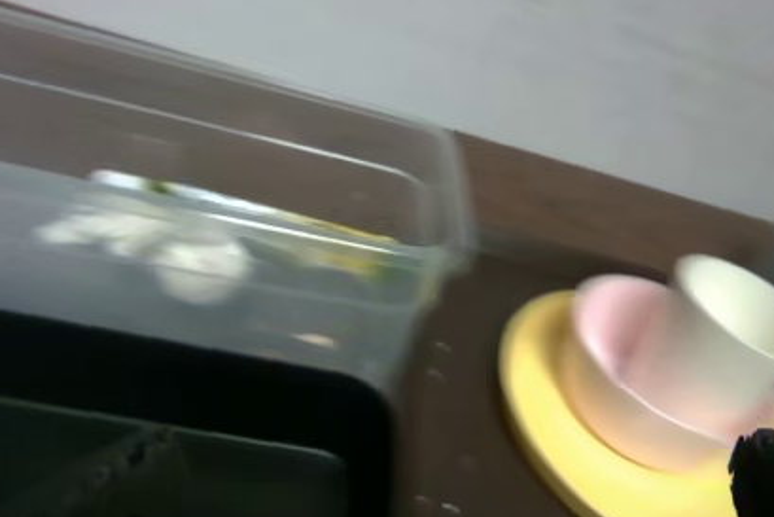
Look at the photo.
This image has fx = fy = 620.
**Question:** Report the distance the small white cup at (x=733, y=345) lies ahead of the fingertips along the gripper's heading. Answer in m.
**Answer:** 0.16 m.

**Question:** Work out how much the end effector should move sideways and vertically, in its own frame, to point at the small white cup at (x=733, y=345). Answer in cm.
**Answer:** Right 13 cm; down 9 cm.

